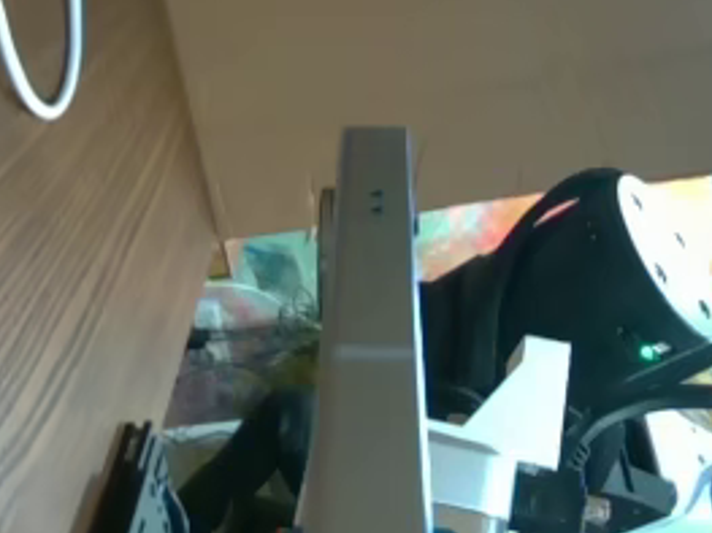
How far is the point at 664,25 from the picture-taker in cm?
87.1

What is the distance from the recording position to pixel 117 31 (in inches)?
27.44

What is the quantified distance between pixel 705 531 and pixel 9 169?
15.63 inches

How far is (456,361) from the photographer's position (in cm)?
28.0

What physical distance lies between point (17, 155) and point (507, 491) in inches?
16.08

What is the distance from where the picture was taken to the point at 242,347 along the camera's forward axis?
8.384ft

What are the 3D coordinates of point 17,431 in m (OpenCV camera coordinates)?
(-0.179, 0.087, 0.464)

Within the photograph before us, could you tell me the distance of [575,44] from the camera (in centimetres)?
87.9

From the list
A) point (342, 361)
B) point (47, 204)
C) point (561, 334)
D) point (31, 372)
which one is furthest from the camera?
point (47, 204)

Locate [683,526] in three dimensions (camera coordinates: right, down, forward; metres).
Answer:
(0.134, 0.107, 0.357)

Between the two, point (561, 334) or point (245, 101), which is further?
point (245, 101)

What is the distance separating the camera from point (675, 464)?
1.140 feet

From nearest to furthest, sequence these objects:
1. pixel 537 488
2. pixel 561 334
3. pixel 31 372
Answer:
pixel 537 488
pixel 561 334
pixel 31 372

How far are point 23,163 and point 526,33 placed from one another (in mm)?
545

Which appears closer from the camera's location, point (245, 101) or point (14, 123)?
point (14, 123)

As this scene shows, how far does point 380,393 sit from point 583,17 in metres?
0.857

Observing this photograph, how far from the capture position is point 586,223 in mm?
257

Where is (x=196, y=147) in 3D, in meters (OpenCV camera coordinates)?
(-0.168, -0.125, 0.926)

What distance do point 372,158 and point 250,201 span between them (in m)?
0.861

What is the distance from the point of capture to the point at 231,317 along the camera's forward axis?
8.337ft

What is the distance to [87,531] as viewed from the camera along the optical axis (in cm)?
54.3

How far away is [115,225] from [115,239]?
10 mm

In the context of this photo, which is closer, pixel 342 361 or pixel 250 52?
pixel 342 361
